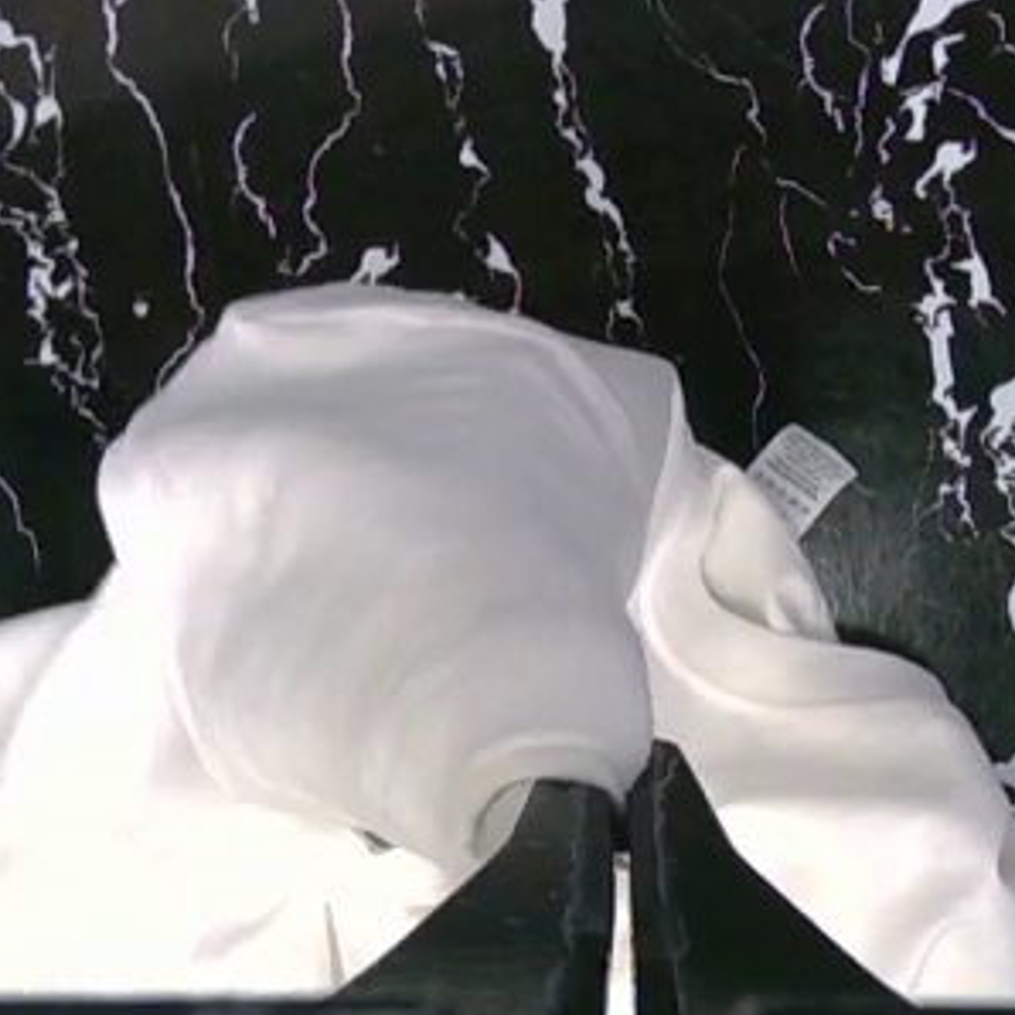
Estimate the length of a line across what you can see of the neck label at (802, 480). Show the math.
Real span ≈ 2.8 cm
Edge pixels: (764, 447), (828, 503)
Span in the image = sqrt((828 - 764)^2 + (503 - 447)^2) = 85 px
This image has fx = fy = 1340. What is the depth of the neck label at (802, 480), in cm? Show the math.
Distance from the camera = focal length * real span / span in the image = 1340 * 2.8 / 85 = 44.1 cm
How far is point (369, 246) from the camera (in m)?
0.443
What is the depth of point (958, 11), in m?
0.421
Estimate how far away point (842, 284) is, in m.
0.432
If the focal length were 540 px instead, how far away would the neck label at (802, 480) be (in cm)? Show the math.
Distance from the camera = focal length * real span / span in the image = 540 * 2.8 / 85 = 17.8 cm
